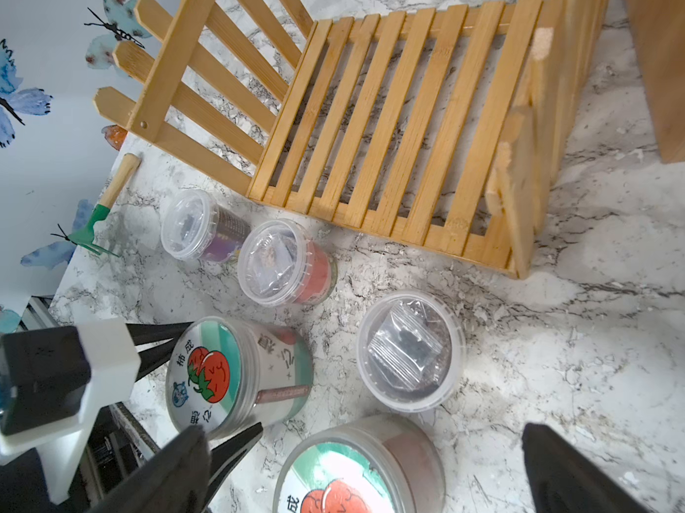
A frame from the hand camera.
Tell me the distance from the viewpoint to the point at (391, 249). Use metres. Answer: 0.294 m
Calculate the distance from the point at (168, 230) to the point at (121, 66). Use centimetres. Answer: 14.9 cm
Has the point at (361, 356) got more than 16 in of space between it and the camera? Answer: No
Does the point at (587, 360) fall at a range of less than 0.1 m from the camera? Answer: No
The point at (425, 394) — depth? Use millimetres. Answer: 196 mm
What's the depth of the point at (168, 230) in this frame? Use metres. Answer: 0.360 m
